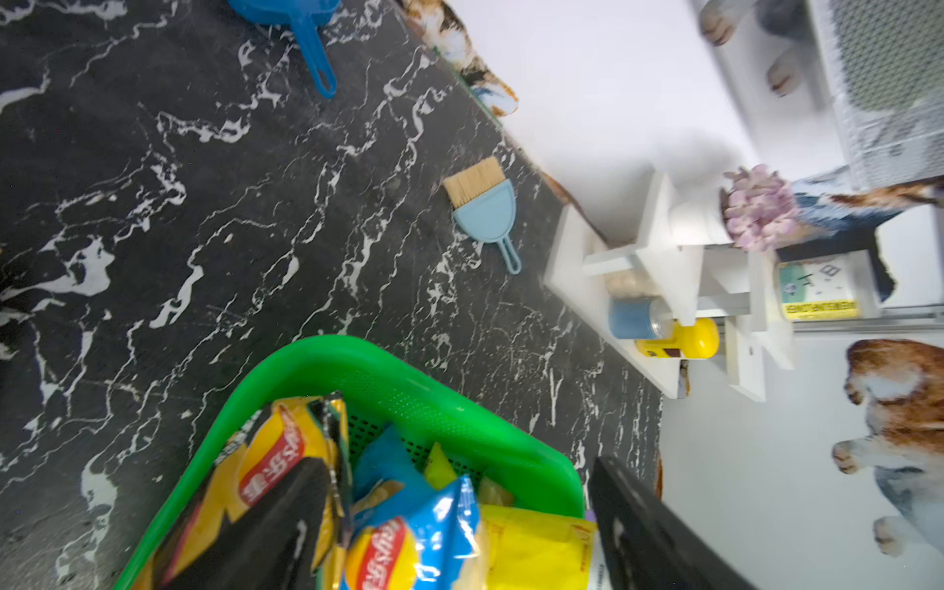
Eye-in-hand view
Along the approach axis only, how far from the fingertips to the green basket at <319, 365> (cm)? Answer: 12.5 cm.
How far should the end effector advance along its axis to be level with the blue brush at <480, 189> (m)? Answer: 0.403 m.
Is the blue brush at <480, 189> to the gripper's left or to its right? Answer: Right.
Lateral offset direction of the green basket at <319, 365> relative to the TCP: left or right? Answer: Left.
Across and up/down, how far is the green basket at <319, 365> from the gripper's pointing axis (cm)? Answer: Left: 10.2 cm and down: 6.5 cm.
